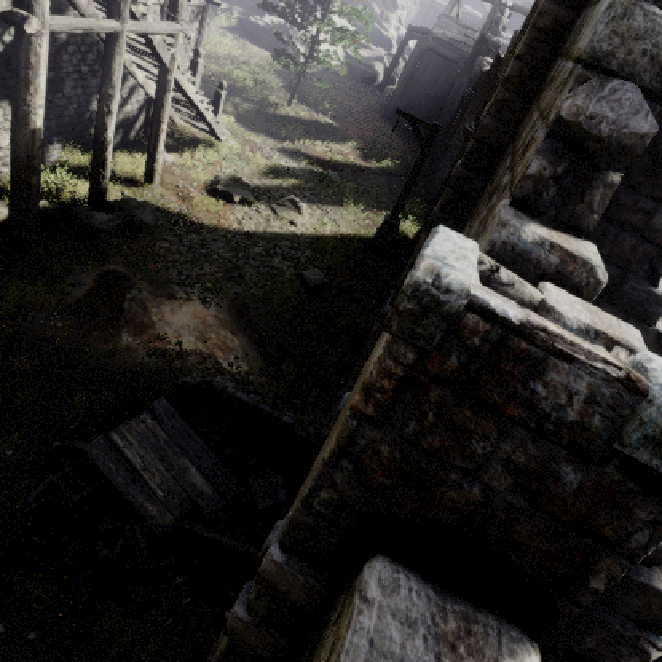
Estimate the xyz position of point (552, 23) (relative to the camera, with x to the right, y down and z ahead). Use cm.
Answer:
(243, -338, 513)

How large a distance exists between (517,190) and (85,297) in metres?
10.7

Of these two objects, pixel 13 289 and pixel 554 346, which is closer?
pixel 554 346

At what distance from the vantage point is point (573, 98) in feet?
10.0

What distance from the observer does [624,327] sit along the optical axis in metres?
2.80

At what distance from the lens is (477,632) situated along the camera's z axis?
206cm

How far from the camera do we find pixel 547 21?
5.14 metres

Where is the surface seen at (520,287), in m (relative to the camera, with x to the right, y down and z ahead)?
(1.05, -0.25, 2.74)

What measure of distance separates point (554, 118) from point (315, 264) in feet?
42.2

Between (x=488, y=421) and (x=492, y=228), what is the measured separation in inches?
71.9

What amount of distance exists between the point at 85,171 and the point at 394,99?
67.9 feet

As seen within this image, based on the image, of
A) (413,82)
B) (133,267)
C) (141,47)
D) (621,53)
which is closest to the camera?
(621,53)

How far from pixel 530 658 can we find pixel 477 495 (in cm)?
62

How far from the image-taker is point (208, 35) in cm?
2915

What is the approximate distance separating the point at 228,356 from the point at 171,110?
11391 mm

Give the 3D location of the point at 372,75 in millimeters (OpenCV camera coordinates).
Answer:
(2996, -18426, 34864)

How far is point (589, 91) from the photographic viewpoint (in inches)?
118

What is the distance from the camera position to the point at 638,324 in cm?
674

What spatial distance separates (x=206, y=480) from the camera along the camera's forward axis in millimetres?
9173

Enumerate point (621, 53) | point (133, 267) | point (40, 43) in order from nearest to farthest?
point (621, 53)
point (40, 43)
point (133, 267)

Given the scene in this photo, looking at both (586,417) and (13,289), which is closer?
(586,417)

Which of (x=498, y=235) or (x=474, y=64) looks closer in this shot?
(x=498, y=235)

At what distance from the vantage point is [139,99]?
1675cm
